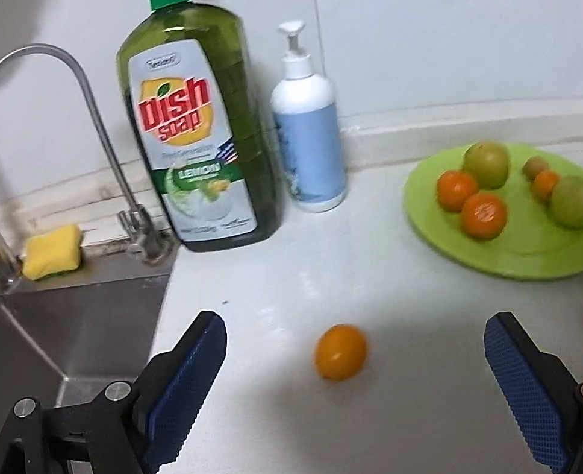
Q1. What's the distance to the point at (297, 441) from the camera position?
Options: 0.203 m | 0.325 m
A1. 0.203 m

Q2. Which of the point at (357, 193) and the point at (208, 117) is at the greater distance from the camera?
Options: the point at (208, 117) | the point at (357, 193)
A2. the point at (357, 193)

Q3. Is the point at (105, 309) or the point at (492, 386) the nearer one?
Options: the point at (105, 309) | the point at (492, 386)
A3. the point at (492, 386)

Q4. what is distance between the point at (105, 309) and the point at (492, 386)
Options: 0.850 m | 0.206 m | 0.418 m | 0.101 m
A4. 0.418 m

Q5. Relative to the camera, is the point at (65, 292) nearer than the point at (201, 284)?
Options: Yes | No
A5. No

